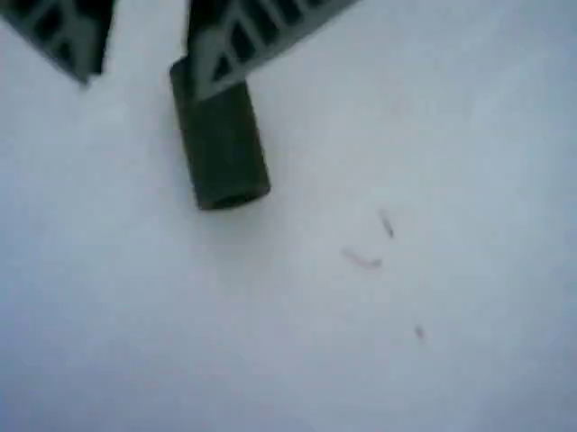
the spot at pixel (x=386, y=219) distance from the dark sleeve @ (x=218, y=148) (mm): 107
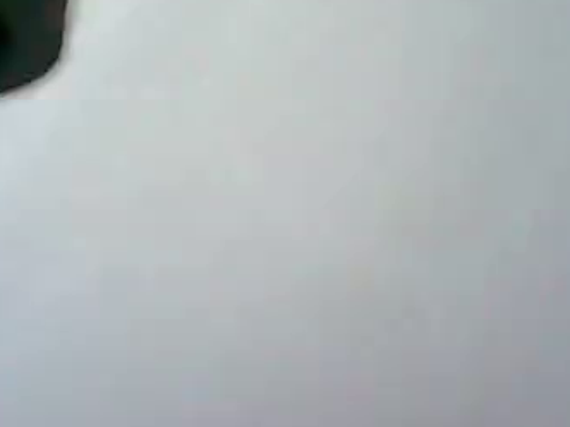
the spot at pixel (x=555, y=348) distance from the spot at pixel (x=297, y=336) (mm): 94
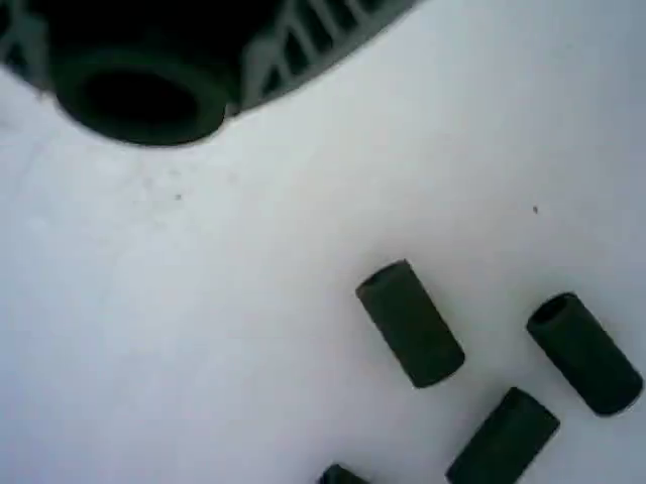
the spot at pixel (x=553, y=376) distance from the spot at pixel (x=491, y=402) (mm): 48
